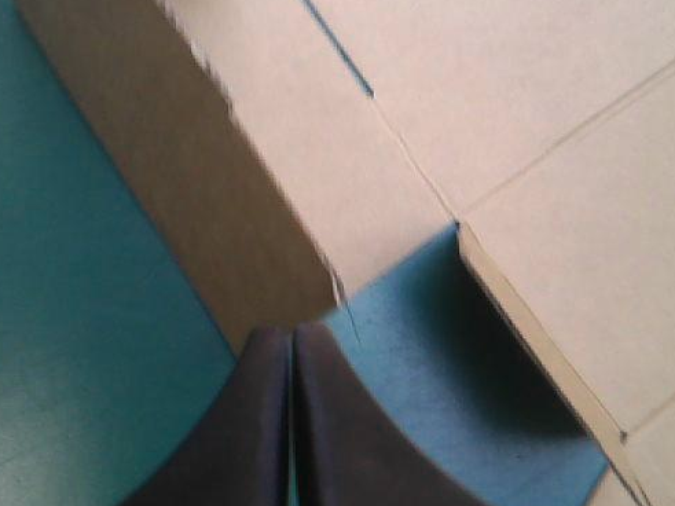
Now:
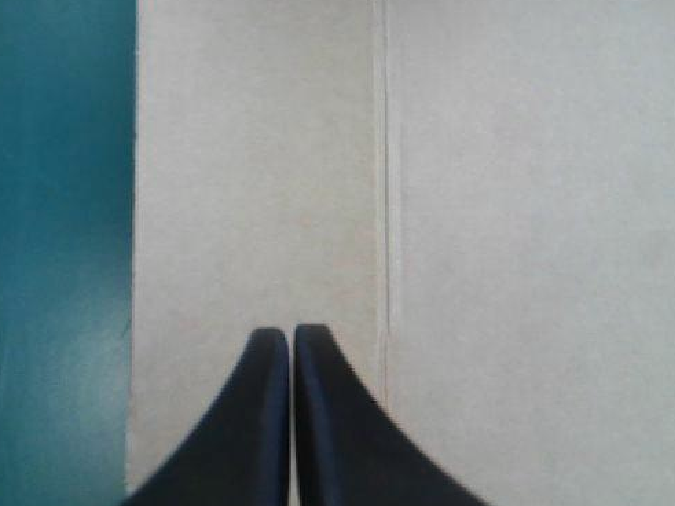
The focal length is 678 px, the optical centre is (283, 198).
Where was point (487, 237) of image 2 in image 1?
hidden
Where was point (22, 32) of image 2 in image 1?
out of view
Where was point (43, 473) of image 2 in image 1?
out of view
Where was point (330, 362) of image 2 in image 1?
on the gripper
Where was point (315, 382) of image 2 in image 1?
on the gripper
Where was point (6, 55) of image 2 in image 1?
out of view
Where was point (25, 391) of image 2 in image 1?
out of view
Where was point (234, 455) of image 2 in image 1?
on the gripper
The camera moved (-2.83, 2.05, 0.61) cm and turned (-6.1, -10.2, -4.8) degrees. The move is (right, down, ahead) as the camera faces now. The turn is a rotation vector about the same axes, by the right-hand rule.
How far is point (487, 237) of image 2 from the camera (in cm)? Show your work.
Match in image 1: hidden, so can't triangulate
Depth by eye ~ 26.2 cm
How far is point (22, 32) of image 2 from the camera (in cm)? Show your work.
Match in image 1: out of view, so can't triangulate
Depth by eye ~ 30.1 cm
